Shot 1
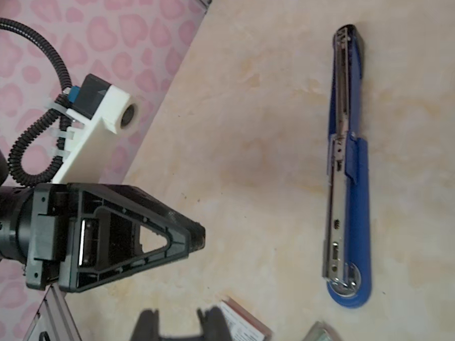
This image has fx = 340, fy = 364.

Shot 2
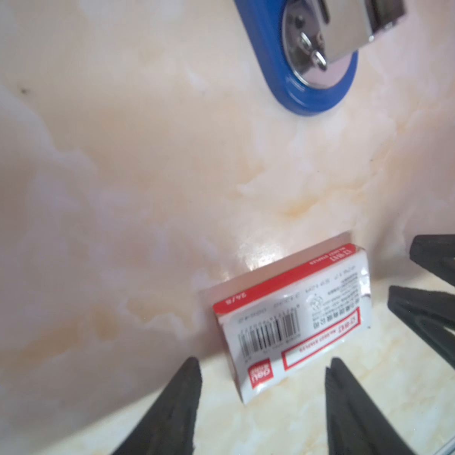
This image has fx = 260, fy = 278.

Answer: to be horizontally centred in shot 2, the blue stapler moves left.
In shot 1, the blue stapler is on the right.
